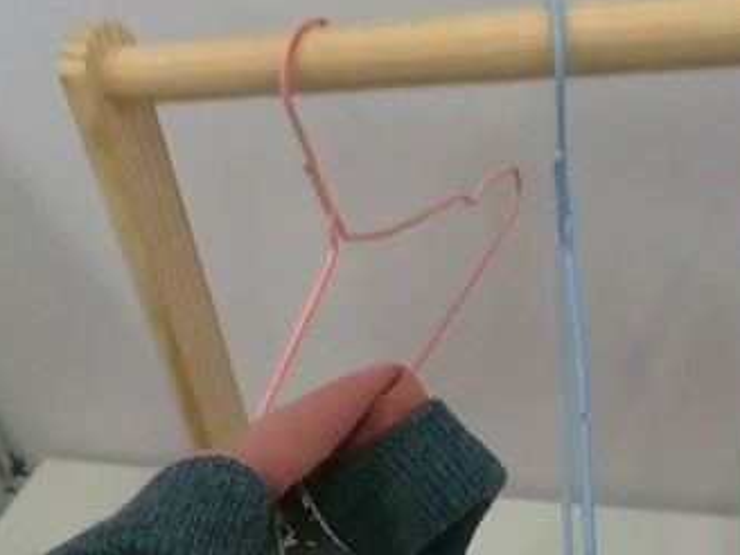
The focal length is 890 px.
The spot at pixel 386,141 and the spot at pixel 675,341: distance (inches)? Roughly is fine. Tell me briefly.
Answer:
roughly 12 inches
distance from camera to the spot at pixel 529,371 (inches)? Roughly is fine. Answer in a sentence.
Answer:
It's 33 inches away.
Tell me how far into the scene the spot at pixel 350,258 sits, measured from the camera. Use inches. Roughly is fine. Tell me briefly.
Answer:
Depth: 32 inches.
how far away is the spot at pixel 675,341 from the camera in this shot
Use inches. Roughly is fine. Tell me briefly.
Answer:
About 31 inches.
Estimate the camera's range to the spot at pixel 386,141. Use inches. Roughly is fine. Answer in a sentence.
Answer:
It's 29 inches away.
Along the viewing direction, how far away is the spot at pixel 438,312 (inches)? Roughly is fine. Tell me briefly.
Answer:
32 inches, roughly.
